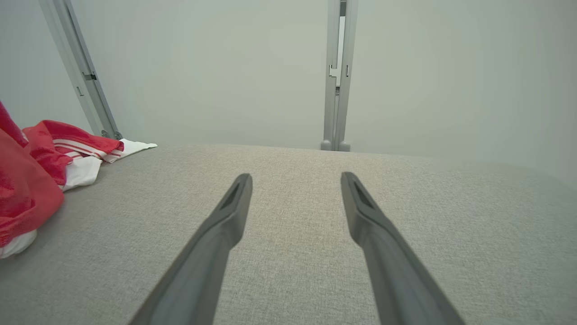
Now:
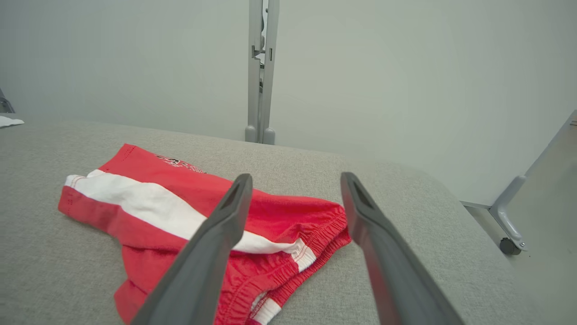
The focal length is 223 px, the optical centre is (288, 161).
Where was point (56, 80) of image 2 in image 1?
[159, 113]
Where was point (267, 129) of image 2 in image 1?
[343, 142]
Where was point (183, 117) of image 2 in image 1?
[263, 137]
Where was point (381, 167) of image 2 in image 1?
[495, 169]
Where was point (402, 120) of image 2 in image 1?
[493, 122]
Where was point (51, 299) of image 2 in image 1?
[244, 283]
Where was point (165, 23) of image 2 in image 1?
[251, 55]
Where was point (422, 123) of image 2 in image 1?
[517, 123]
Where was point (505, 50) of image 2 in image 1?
out of view
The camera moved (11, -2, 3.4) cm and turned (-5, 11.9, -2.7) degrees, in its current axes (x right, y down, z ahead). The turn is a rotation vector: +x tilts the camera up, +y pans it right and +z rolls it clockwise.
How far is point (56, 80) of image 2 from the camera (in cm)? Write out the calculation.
In image 1: (159, 113)
Lens distortion: too large to triangulate
Estimated depth ≈ 75.2 cm
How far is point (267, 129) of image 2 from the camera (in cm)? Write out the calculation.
In image 1: (343, 142)
Lens distortion: small
Without the rotation = (343, 142) rotated by (5, -11.9, 2.7) degrees = (297, 124)
Parallax in x = 297 - 267 = 30 px
Pixels from centre = 297 - 288 = 9 px
Depth = (focal length · move right - pixels from centre · move ahead) / parallax = (223 · 11 - 9 · 3.4) / 30 = (2453 - 30.6) / 30 = 2422.4 / 30 = 80.7 cm
